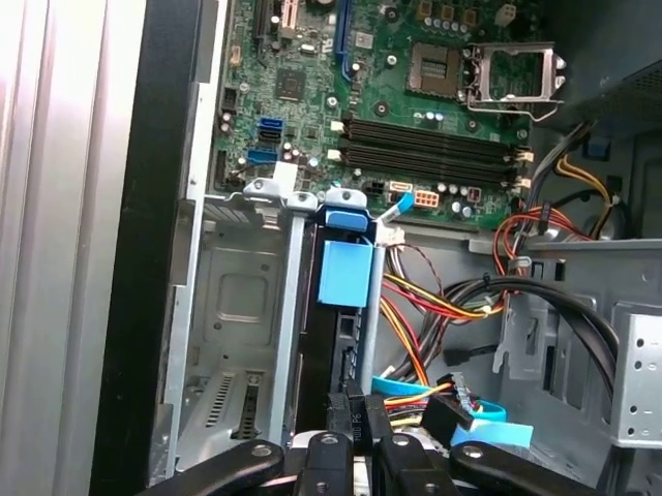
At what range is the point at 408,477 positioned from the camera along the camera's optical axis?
0.09m

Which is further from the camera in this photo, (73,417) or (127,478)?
(73,417)

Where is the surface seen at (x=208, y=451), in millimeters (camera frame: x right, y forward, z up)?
(-54, 180, -88)

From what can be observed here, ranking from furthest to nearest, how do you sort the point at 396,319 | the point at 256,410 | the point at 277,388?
the point at 396,319 > the point at 256,410 > the point at 277,388

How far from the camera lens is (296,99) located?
305mm

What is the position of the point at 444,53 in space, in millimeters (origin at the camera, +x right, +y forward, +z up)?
(89, 319, 158)

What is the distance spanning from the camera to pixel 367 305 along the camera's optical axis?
17.9 centimetres

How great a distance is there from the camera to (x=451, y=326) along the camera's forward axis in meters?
0.34

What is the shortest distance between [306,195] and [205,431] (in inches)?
5.01

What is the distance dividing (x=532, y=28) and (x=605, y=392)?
0.905ft

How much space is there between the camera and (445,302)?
26.2 cm

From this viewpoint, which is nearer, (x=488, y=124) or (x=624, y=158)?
(x=488, y=124)

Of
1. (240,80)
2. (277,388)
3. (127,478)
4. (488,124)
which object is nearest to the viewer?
(127,478)

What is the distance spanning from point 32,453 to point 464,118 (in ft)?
1.37

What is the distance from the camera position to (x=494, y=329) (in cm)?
33.9

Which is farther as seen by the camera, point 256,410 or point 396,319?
point 396,319

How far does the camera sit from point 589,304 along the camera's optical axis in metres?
0.25

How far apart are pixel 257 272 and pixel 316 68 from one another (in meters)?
0.16

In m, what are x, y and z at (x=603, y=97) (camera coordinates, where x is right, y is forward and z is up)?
(0.189, 0.280, 0.108)

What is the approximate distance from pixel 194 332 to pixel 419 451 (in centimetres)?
24.1

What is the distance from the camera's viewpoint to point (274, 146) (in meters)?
0.30

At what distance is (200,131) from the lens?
0.501 feet

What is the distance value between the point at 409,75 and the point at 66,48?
0.26 metres
